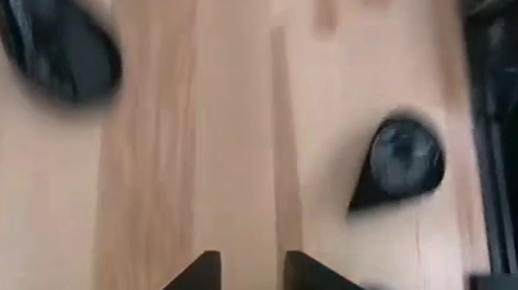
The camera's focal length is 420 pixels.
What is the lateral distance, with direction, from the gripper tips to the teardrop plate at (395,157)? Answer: Right by 3.5 in.
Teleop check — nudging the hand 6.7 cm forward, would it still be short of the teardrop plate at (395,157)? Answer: Yes.
